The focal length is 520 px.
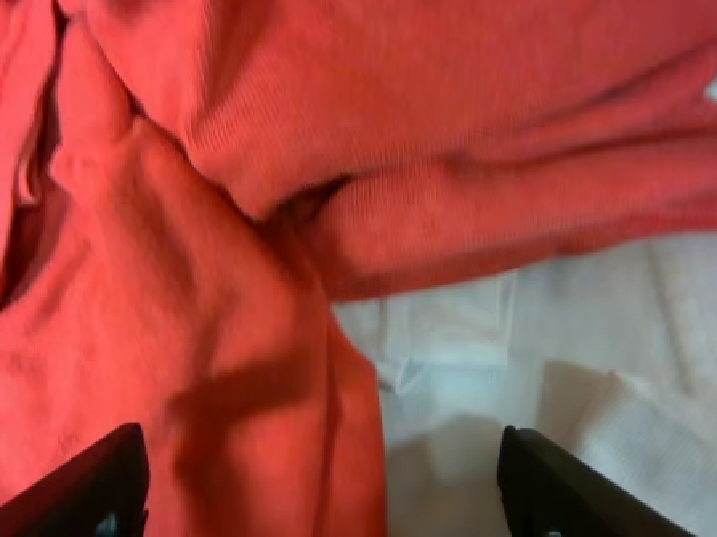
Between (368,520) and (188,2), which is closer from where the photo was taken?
(188,2)

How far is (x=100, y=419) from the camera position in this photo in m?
0.103

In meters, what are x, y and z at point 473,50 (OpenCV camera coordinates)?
(0.019, -0.037, 0.087)

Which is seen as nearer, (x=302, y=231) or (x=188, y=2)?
(x=188, y=2)

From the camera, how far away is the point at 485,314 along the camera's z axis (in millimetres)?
107

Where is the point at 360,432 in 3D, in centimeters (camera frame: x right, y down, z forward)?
(0.0, 3.1, 10.1)

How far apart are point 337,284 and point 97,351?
0.050 meters

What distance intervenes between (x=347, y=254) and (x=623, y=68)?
0.197 feet

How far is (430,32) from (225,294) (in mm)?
57

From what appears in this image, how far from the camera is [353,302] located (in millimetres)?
106

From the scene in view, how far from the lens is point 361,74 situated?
0.276ft

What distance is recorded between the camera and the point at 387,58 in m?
0.084

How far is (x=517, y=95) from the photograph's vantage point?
91 mm

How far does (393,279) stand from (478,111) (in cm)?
3.4

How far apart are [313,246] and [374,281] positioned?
1.4 cm

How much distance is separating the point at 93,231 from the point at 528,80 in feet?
0.269

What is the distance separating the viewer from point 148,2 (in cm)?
7.7

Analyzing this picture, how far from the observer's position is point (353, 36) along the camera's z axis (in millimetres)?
83

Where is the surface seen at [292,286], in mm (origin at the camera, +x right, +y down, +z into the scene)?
(-12, 3, 94)

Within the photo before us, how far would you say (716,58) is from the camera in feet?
0.332

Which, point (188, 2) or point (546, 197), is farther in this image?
point (546, 197)
